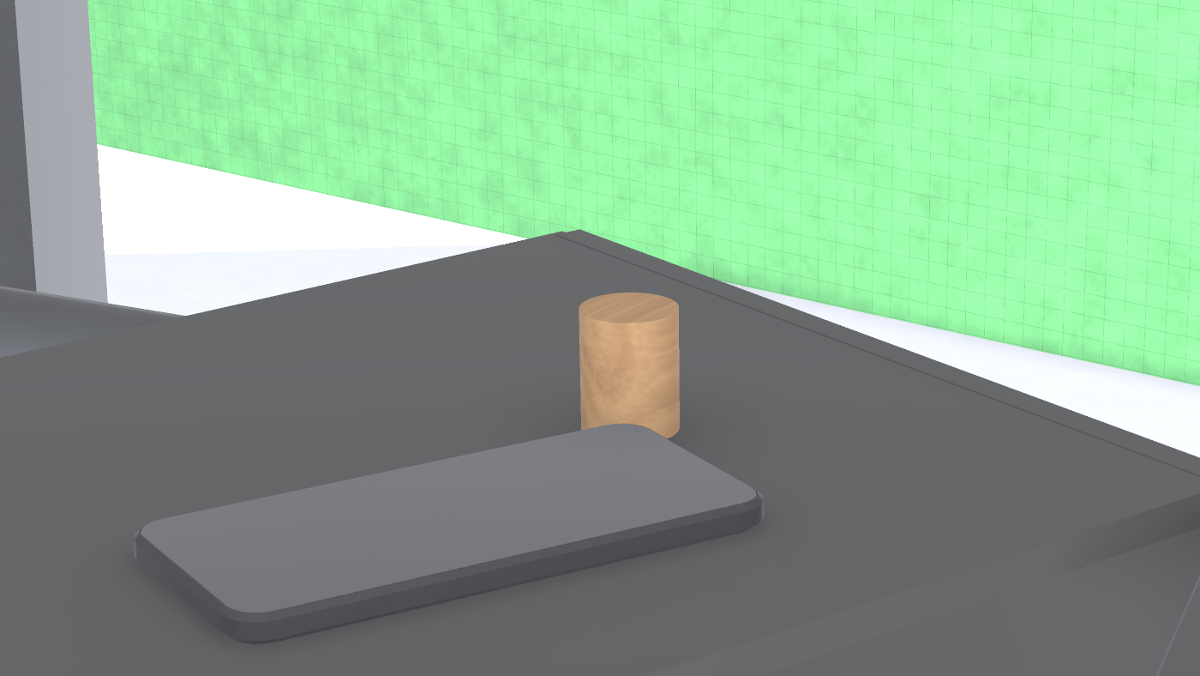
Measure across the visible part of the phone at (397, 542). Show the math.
True size ≈ 15.8 cm
Opposite edges: (172, 590), (727, 473)
Size in the image = √((727 - 172)² + (590 - 473)²) = 567 px
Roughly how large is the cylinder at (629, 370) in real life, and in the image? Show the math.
True size ≈ 3.9 cm
Opposite edges: (629, 292), (629, 423)
Size in the image = 423 - 292 = 131 px
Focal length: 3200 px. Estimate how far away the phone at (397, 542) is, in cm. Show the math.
Distance = focal length · true size / size in the image = 3200 · 15.8 / 567 = 89.2 cm
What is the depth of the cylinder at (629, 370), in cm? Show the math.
Distance = focal length · true size / size in the image = 3200 · 3.9 / 131 = 95.3 cm
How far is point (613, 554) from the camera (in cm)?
83.3
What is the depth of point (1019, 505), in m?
0.869
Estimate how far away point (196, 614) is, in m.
0.807
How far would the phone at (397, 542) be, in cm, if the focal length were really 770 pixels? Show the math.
Distance = focal length · true size / size in the image = 770 · 15.8 / 567 = 21.5 cm
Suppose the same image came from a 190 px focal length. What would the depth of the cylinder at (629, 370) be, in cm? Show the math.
Distance = focal length · true size / size in the image = 190 · 3.9 / 131 = 5.7 cm
